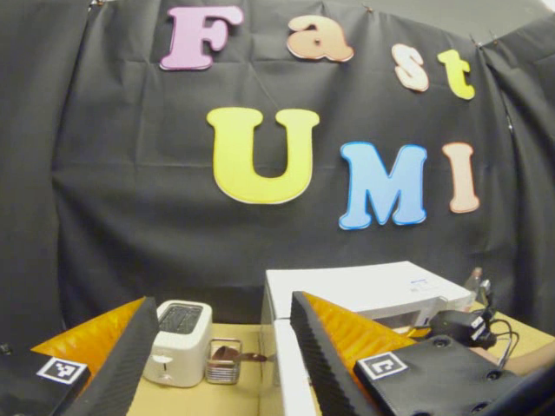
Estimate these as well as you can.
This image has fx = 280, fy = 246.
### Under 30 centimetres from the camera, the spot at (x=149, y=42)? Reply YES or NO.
NO

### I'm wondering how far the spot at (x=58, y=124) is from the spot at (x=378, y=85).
My estimate is 110.8 centimetres.

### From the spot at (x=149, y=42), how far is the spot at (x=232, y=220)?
The distance is about 74.9 centimetres.

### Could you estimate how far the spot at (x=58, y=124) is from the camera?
61.4 centimetres, roughly.

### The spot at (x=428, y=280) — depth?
Roughly 59.1 centimetres from the viewpoint.

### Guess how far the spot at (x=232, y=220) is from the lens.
It's roughly 79.9 centimetres from the lens.

